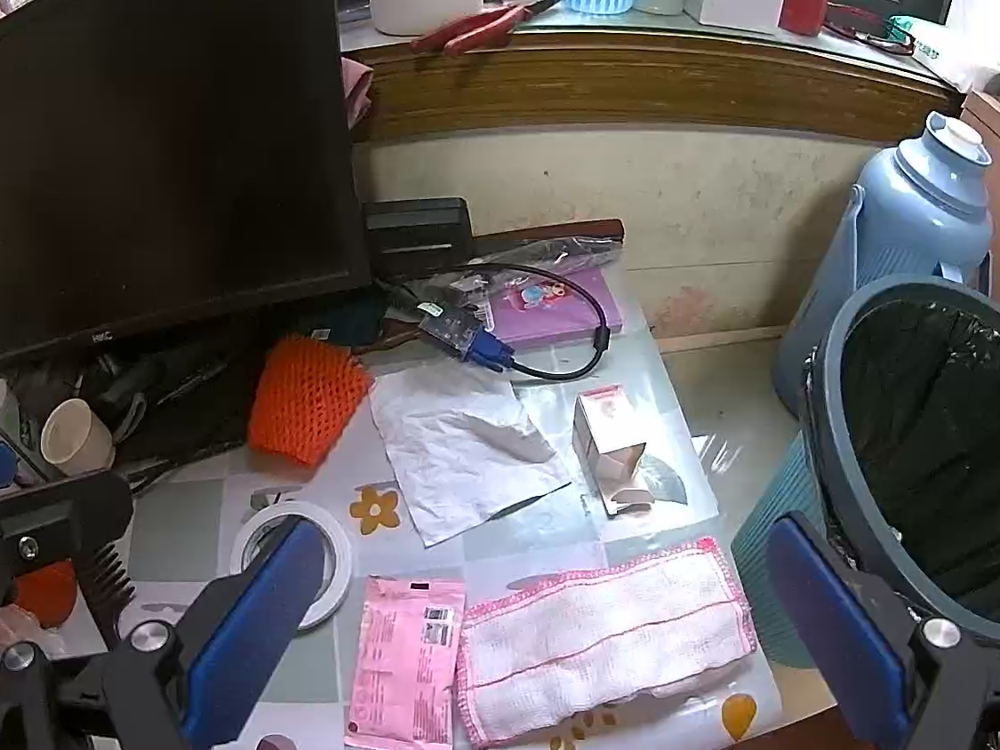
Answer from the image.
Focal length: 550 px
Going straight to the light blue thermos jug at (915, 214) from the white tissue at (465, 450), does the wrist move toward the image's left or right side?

Right.

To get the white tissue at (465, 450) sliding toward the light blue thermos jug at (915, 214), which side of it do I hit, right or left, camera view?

Left.

